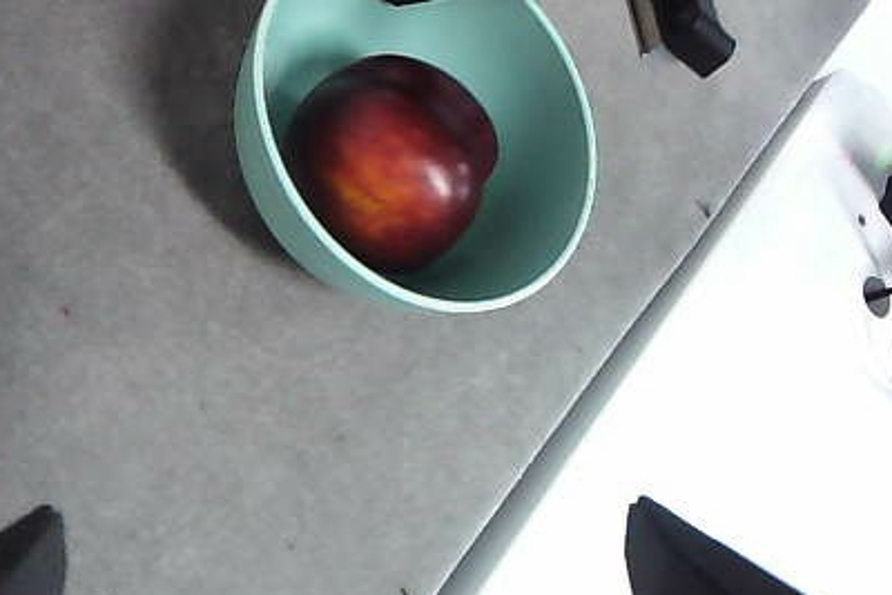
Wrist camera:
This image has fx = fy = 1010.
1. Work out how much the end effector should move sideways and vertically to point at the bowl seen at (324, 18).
left by 0.9 cm, then up by 3.8 cm
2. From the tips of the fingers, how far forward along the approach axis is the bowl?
23.2 cm
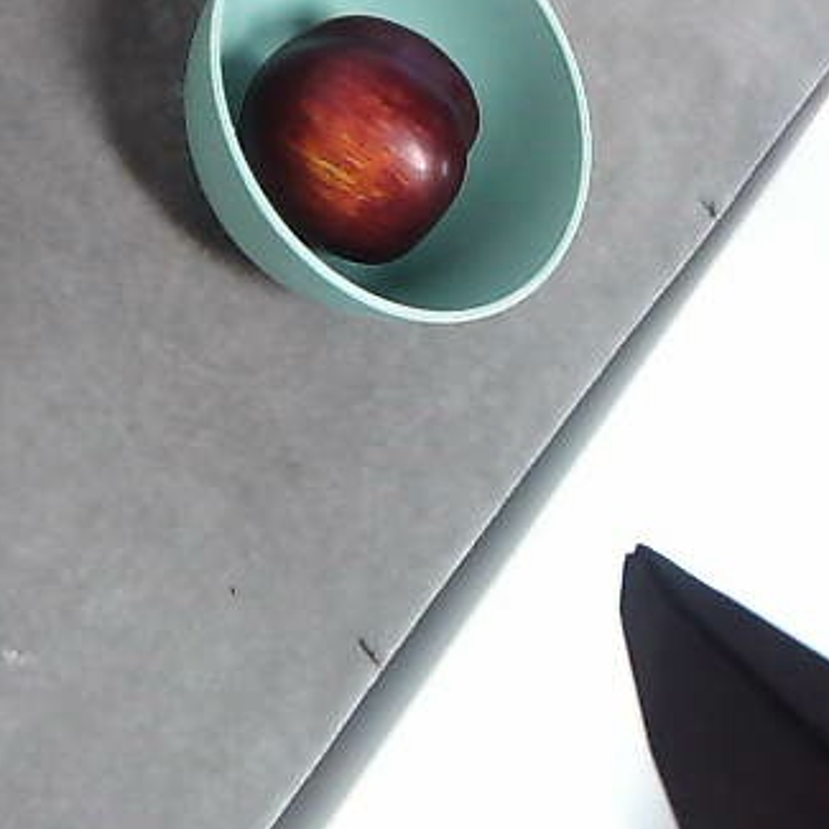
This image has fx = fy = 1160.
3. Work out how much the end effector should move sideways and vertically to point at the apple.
right by 1.2 cm, then up by 1.5 cm
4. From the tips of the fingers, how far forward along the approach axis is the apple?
18.3 cm
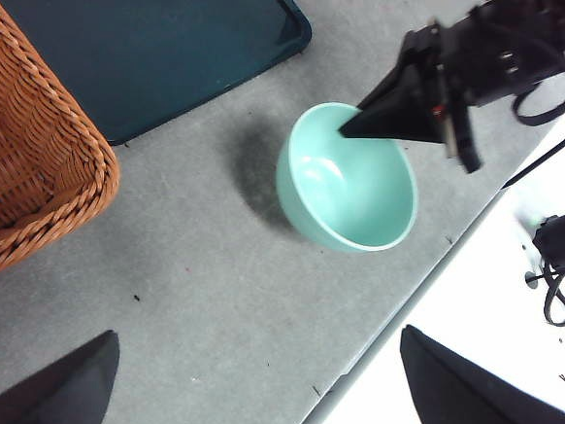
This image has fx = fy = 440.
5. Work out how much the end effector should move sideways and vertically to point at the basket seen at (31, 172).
left by 16.2 cm, then up by 0.3 cm
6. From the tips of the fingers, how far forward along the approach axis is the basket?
20.0 cm
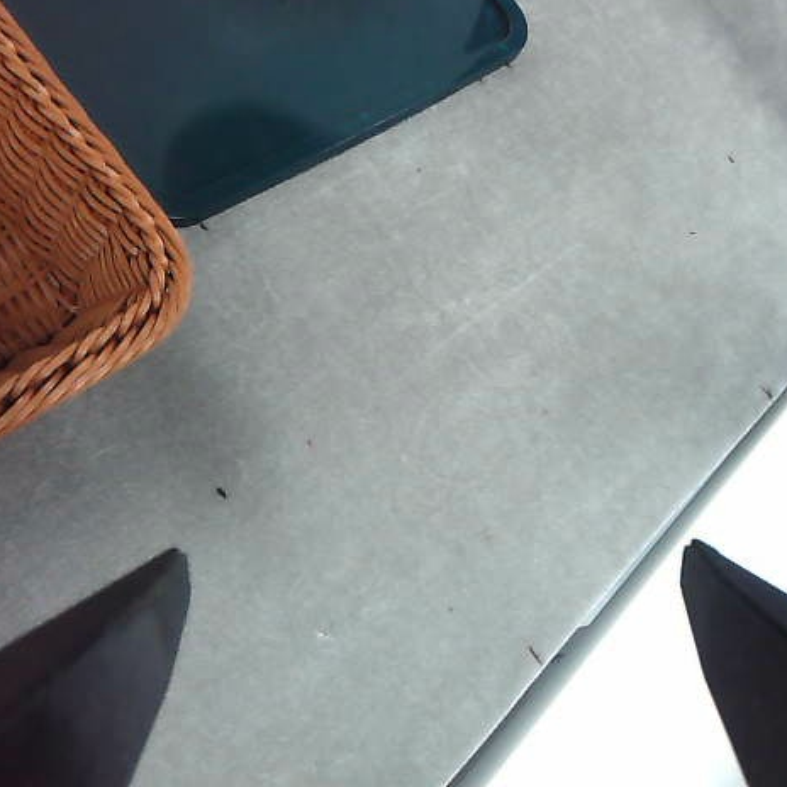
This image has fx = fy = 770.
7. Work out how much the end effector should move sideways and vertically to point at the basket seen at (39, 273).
left by 16.1 cm, then up by 0.3 cm
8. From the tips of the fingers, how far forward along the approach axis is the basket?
20.1 cm
